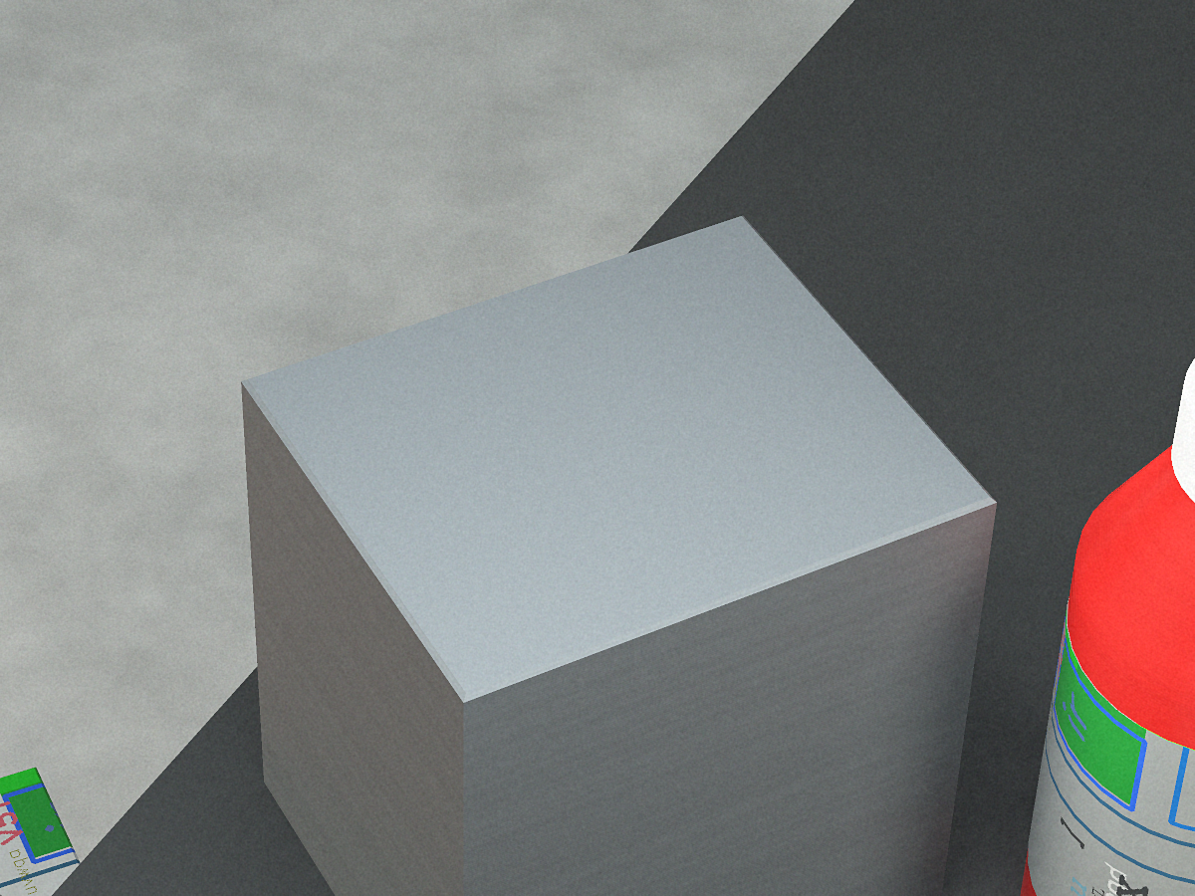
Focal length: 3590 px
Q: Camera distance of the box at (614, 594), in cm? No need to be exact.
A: Roughly 51 cm from the viewpoint.
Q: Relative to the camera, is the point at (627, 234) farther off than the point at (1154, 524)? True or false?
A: True
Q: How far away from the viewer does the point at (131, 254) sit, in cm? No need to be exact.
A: Estimated at 146 cm.
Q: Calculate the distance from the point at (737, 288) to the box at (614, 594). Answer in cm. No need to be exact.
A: Around 7 cm.
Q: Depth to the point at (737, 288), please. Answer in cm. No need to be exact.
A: Maybe 56 cm.
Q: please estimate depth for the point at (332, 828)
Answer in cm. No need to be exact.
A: About 58 cm from the camera.
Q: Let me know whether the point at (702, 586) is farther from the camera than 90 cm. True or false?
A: False
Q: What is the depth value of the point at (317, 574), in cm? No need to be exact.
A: The depth is 54 cm.
